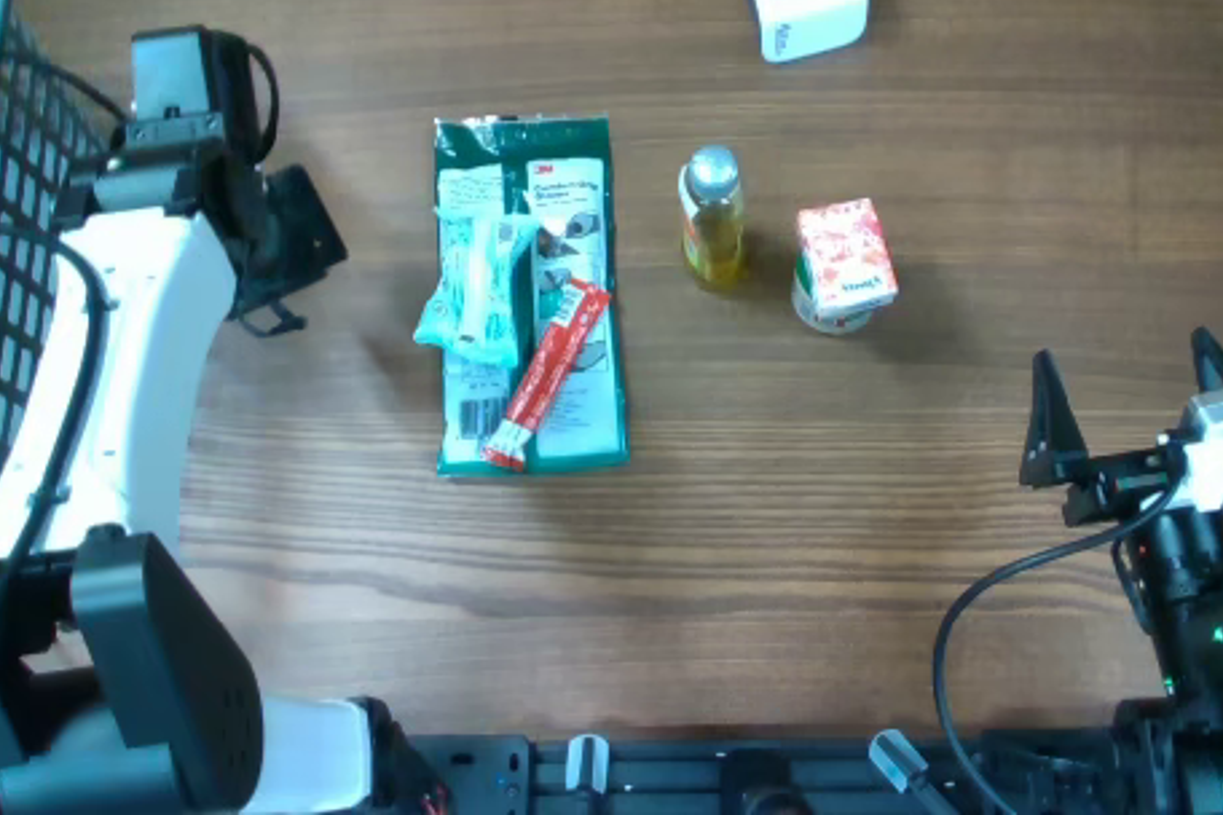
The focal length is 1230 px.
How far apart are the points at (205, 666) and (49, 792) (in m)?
0.068
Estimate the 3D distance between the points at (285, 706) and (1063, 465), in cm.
42.5
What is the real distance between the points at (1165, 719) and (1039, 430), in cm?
17.5
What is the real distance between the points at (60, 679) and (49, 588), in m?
0.046
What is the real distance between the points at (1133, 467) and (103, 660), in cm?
51.6
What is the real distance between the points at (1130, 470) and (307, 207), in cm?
50.7
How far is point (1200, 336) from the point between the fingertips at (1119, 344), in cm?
4.8
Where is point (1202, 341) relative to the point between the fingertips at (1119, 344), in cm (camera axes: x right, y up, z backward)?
4.8, 0.2, 0.5
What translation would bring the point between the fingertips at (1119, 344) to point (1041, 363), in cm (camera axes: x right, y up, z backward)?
-5.1, -1.1, 1.3
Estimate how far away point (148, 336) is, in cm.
49.6
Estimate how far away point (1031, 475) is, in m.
0.716
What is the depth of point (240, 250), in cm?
58.8
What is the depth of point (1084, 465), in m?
0.678
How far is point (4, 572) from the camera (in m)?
0.428
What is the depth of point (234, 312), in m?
0.744
